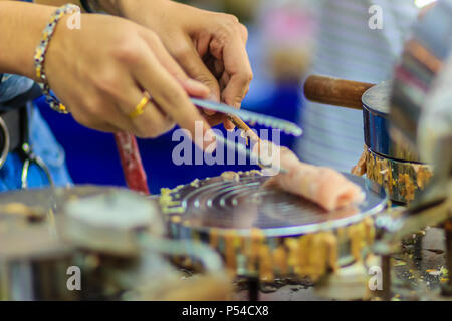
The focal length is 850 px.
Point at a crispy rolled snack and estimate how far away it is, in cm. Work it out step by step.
Position in the image: (310, 179)
Edges: (253, 149), (359, 202)
Size in the image = √((359 - 253)² + (202 - 149)²) = 119 px
Actual size ≈ 9.2 cm
Distance from the camera = focal length × actual size / size in the image = 850 × 9.2 / 119 = 65.7 cm
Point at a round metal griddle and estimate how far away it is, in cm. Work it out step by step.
Position in the image: (260, 207)
Edges: (168, 207), (379, 211)
Size in the image = √((379 - 168)² + (211 - 207)²) = 211 px
Actual size ≈ 16.2 cm
Distance from the camera = focal length × actual size / size in the image = 850 × 16.2 / 211 = 65.3 cm
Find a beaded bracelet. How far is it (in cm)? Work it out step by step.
Position in the image: (43, 51)
Edges: (50, 107), (56, 9)
Size in the image = √((56 - 50)² + (107 - 9)²) = 98 px
Actual size ≈ 7.8 cm
Distance from the camera = focal length × actual size / size in the image = 850 × 7.8 / 98 = 67.7 cm
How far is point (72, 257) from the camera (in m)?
0.535
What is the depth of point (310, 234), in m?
0.605
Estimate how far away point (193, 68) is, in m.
0.843
